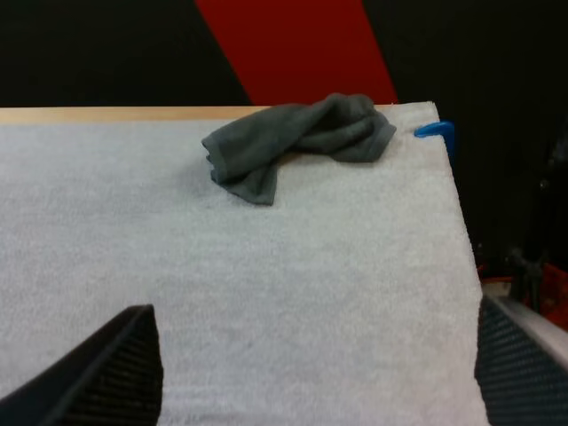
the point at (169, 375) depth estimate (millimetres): 475
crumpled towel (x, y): (292, 142)
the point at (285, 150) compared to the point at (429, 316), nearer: point at (429, 316)
